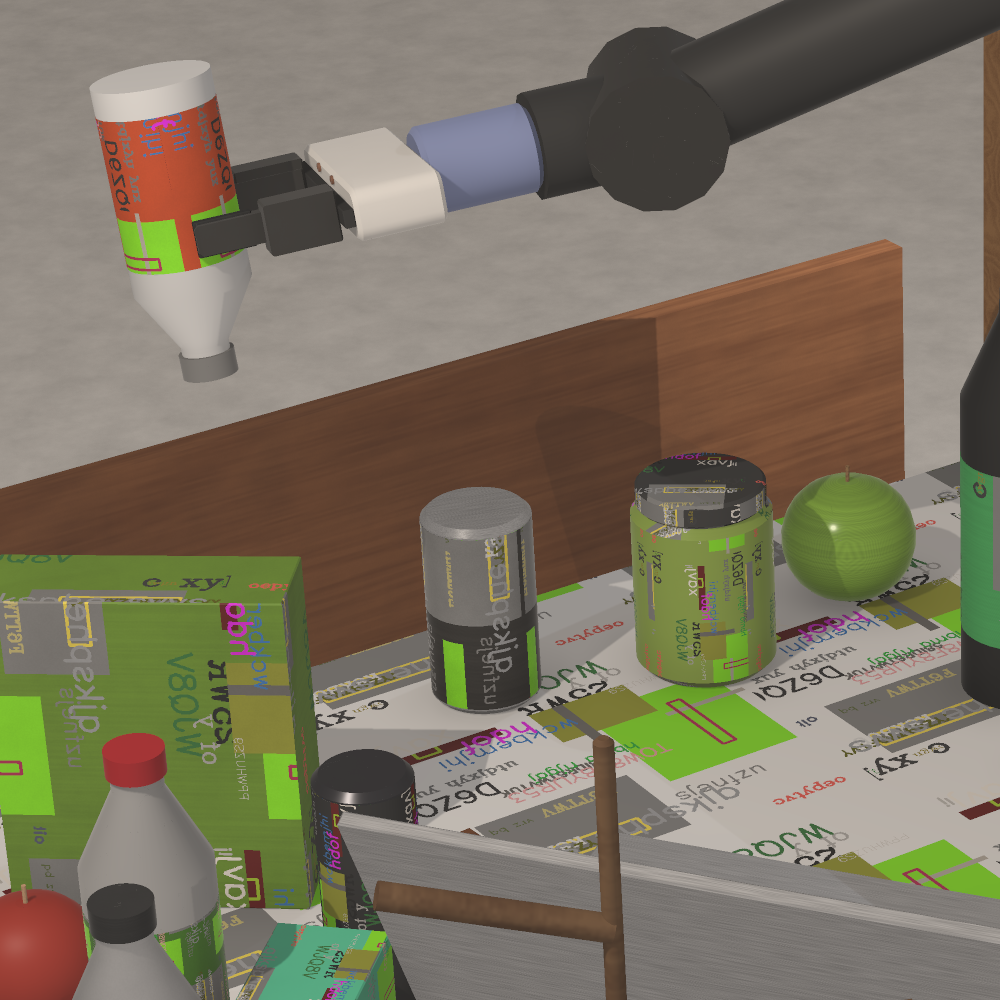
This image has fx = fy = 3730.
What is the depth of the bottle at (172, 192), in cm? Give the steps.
Actual span ≈ 16.9 cm
Edge pixels: (147, 65), (210, 380)
Apparent span = √((210 − 147)² + (380 − 65)²) = 321 px
Distance = focal length × actual span / apparent span = 3730 × 16.9 / 321 = 196.4 cm
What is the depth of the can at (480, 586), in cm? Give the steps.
Actual span ≈ 13.4 cm
Edge pixels: (473, 487), (489, 713)
Apparent span = √((489 − 473)² + (713 − 487)²) = 227 px
Distance = focal length × actual span / apparent span = 3730 × 13.4 / 227 = 220.2 cm
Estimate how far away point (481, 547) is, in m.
2.17
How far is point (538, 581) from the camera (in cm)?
252.0
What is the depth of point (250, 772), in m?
2.00
